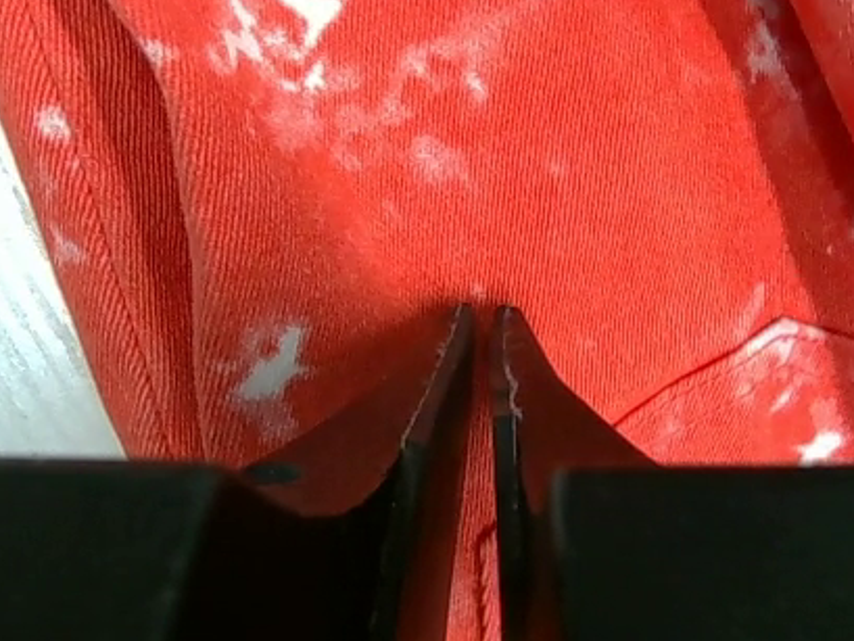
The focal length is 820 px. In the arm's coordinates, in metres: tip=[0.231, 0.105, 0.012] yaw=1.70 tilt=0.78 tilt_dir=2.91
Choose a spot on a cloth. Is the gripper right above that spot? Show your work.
Cloth: at (475, 15)
Going straight down, the gripper lands at: (479, 326)
Offset right in the picture: about -0.001 m
Offset up in the picture: about 0.056 m
Picture right, in the arm's axes = (cos(yaw), sin(yaw)) = (cos(1.70), sin(1.70)) = (-0.129, 0.992)
Picture up, in the arm's axes = (-sin(yaw), cos(yaw)) = (-0.992, -0.129)
Move = offset right * picture right + offset up * picture up = -0.001 * (-0.129, 0.992) + 0.056 * (-0.992, -0.129) = (-0.055, -0.008) m
Goal = tip + move = (0.231, 0.105) + (-0.055, -0.008) = (0.176, 0.097) m
Distance to move = sqrt((-0.055)^2 + (-0.008)^2) = 0.056 m
Lined up (within 0.02 m)? 0.056 >= 0.02, so no
